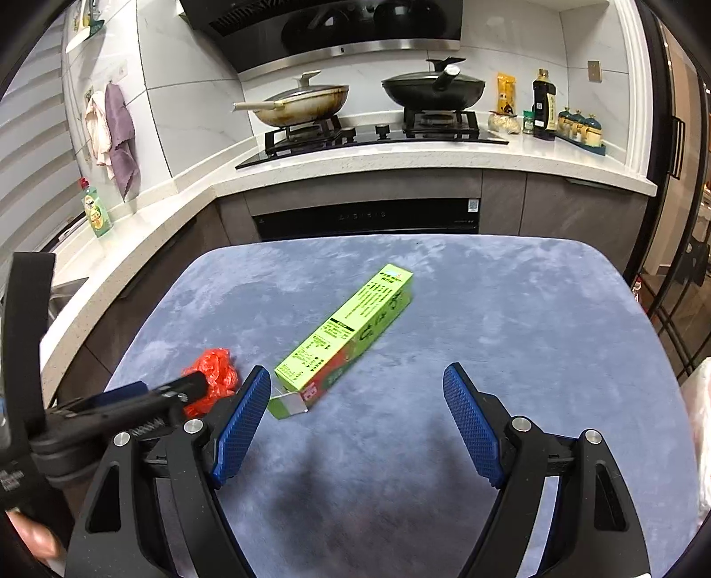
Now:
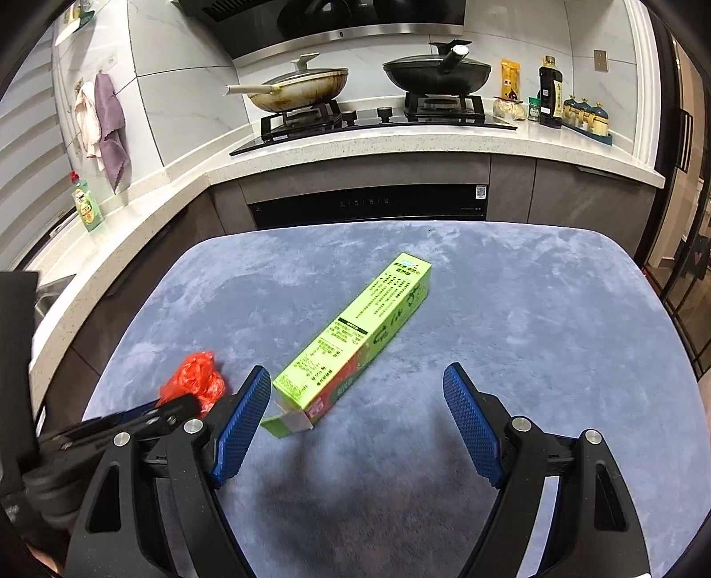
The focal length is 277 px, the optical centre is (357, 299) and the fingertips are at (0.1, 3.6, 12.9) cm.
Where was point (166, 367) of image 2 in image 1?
[179, 362]
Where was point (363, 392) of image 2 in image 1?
[351, 382]
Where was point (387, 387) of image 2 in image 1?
[372, 378]
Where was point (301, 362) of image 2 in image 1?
[298, 353]
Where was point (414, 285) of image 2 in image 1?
[396, 291]
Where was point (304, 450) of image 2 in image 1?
[300, 431]
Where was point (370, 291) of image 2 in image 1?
[358, 296]
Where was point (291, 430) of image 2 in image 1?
[289, 412]
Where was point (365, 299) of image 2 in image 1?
[354, 303]
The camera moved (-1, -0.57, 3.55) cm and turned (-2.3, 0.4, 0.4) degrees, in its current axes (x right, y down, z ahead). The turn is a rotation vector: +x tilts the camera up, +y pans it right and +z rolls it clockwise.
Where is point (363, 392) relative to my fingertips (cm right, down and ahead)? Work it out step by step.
Match in image 1: (351, 382)
Lens distortion: small
Corrected for the turn = (351, 382) rotated by (2.3, -0.4, -0.4) degrees = (350, 370)
Parallax in y = 370 - 392 = -22 px
Pixels from centre = 370 - 299 = 71 px
Depth = (focal length × move down - pixels from centre × move ahead) / parallax = (277 × (-0.57) - 71 × 3.55) / (-22) = (-157.89 - 252.05) / (-22) = -409.94 / (-22) = 18.6 cm
Right of the camera ≈ 0.4 cm
Down from the camera ≈ 6.5 cm
Offset = (right, down, depth) - fingertips = (0.4, 6.5, 18.6) - (0.1, 3.6, 12.9) = (0.3, 2.9, 5.7) cm
Between the fingers? no
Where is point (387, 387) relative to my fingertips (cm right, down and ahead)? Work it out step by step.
Match in image 1: (372, 378)
Lens distortion: small
Corrected for the turn = (372, 378) rotated by (2.3, -0.4, -0.4) degrees = (370, 366)
Parallax in y = 366 - 387 = -21 px
Pixels from centre = 366 - 299 = 67 px
Depth = (focal length × move down - pixels from centre × move ahead) / parallax = (277 × (-0.57) - 67 × 3.55) / (-21) = (-157.89 - 237.85) / (-21) = -395.74 / (-21) = 18.8 cm
Right of the camera ≈ 2.2 cm
Down from the camera ≈ 6.3 cm
Offset = (right, down, depth) - fingertips = (2.2, 6.3, 18.8) - (0.1, 3.6, 12.9) = (2.1, 2.7, 5.9) cm
Between the fingers? no
